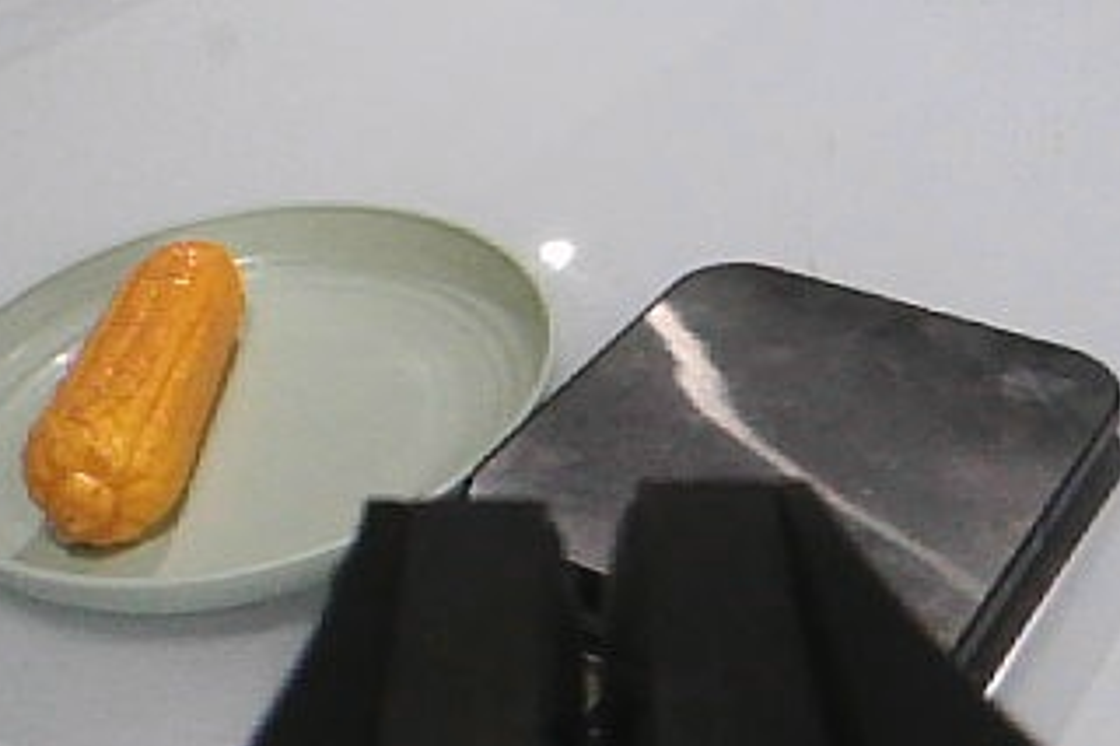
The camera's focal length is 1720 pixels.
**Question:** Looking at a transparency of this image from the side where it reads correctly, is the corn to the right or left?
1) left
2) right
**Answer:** 1

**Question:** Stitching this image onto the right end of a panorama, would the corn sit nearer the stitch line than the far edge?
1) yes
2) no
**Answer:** 1

